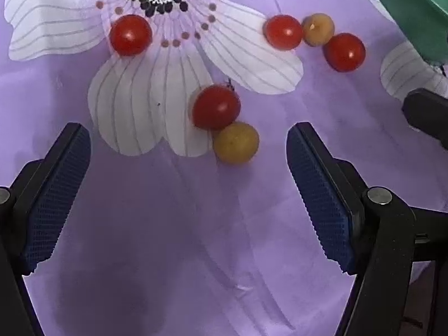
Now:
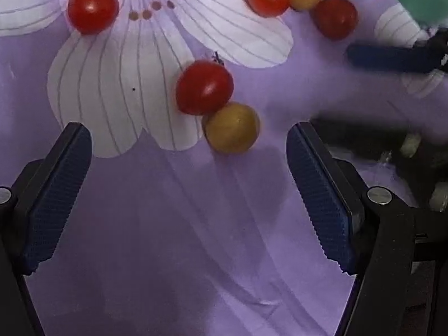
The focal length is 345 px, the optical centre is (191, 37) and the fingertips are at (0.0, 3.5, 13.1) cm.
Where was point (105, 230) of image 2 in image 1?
[120, 213]
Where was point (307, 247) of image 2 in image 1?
[286, 248]
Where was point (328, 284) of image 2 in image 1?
[298, 281]
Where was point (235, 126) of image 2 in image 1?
[238, 142]
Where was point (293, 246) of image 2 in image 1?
[275, 245]
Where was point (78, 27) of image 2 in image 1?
[117, 50]
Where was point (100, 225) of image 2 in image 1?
[117, 209]
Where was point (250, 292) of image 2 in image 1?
[230, 278]
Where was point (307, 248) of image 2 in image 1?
[286, 249]
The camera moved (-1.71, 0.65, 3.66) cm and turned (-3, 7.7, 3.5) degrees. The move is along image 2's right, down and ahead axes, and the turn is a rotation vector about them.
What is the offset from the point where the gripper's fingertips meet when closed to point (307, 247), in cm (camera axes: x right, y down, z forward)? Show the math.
Match in image 1: (286, 248)
Lens distortion: large, but it mostly cancels out here
Without the rotation = (286, 248) rotated by (3, -7.7, -3.5) degrees = (247, 214)
Disparity in x = 247 - 307 = -60 px
Pixels from centre = 247 - 191 = 56 px
Depth = (focal length * move right - pixels from centre * move ahead) / disparity = (345 * (-1.71) - 56 * 3.66) / (-60) = (-589.95 - 204.96) / (-60) = -794.91 / (-60) = 13.2 cm
Right of the camera ~ 5.3 cm
Down from the camera ~ 9.7 cm
Offset = (right, down, depth) - fingertips = (5.3, 9.7, 13.2) - (0.0, 3.5, 13.1) = (5.3, 6.2, 0.1) cm
Would the fingertips close on that exact spot? no
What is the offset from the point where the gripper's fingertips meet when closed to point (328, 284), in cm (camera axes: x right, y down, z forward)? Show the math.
Match in image 1: (298, 281)
Lens distortion: large, but it mostly cancels out here
Without the rotation = (298, 281) rotated by (3, -7.7, -3.5) degrees = (259, 242)
Disparity in x = 259 - 328 = -69 px
Pixels from centre = 259 - 191 = 68 px
Depth = (focal length * move right - pixels from centre * move ahead) / disparity = (345 * (-1.71) - 68 * 3.66) / (-69) = (-589.95 - 248.88) / (-69) = -838.83 / (-69) = 12.2 cm
Right of the camera ~ 6.4 cm
Down from the camera ~ 11.6 cm
Offset = (right, down, depth) - fingertips = (6.4, 11.6, 12.2) - (0.0, 3.5, 13.1) = (6.4, 8.1, -0.9) cm
Would the fingertips close on that exact spot? no
